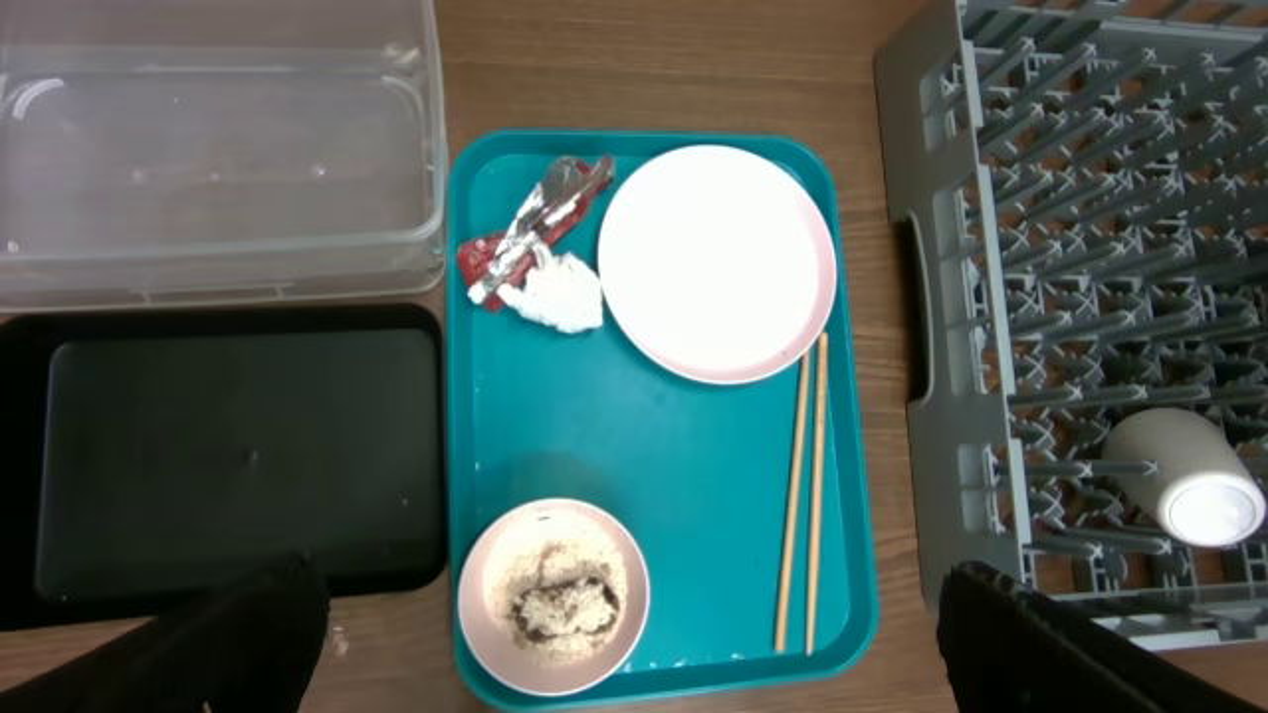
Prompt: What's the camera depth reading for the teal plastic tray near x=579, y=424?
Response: 18.5 inches

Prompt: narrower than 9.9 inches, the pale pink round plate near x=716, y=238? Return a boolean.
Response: True

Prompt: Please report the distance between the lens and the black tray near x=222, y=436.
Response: 17.0 inches

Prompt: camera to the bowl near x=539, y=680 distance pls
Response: 15.9 inches

